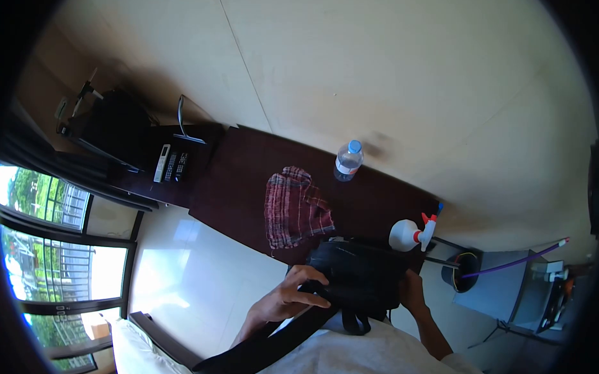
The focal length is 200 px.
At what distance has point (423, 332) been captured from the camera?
0.966ft

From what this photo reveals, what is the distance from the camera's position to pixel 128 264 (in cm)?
128.5

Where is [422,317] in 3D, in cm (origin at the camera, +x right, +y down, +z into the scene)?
(28.4, 30.3, 31.5)

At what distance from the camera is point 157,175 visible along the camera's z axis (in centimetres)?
76.6

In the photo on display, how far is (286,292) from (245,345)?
0.456ft

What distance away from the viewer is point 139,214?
1.400 meters

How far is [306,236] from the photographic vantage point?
62.4 cm

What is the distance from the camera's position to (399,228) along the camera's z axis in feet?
1.764

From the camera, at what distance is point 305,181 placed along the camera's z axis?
2.182ft

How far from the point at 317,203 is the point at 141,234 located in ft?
5.832

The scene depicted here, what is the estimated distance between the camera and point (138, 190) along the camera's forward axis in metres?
0.778

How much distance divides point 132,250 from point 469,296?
9.935 feet

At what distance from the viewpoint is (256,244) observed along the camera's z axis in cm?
62.3

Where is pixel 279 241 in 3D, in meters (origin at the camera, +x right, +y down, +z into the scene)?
(-0.066, 0.175, 0.625)

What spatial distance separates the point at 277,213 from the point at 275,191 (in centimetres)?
7.7

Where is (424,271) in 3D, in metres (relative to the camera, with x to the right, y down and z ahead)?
(0.931, 0.625, 1.164)
